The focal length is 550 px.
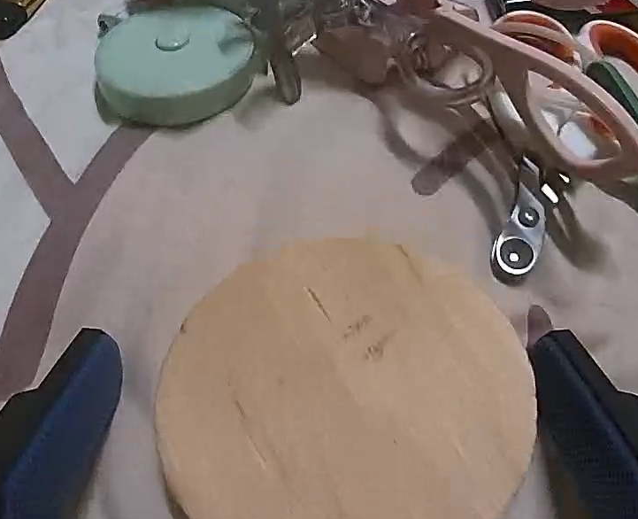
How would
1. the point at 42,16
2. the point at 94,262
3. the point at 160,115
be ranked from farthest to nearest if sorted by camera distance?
the point at 42,16, the point at 160,115, the point at 94,262

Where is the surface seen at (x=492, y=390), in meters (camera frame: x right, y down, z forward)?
(0.030, 0.023, 0.090)

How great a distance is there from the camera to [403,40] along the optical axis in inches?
5.27

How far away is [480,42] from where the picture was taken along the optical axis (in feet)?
0.402

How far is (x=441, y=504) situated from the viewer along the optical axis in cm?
8.1

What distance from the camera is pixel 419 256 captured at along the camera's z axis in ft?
0.344

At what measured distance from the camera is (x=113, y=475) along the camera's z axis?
9.5cm

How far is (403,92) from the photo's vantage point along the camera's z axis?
14.7 cm

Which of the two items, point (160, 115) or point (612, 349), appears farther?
point (160, 115)

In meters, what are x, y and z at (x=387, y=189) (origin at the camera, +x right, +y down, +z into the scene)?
(0.016, -0.017, 0.130)

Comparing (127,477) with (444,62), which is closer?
(127,477)

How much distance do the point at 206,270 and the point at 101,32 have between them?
0.358ft

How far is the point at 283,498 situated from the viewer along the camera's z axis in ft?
0.275

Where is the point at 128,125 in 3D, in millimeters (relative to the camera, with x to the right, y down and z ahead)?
(-54, -37, 145)

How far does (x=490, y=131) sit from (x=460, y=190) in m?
0.022

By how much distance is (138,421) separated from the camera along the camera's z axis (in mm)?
102

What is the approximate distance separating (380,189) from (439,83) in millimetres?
40

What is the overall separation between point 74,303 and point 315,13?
0.328 ft

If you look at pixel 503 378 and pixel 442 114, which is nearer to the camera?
pixel 503 378

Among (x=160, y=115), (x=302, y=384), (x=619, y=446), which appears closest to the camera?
(x=619, y=446)

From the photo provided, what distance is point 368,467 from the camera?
8.5cm

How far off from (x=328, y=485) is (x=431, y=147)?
8.7cm
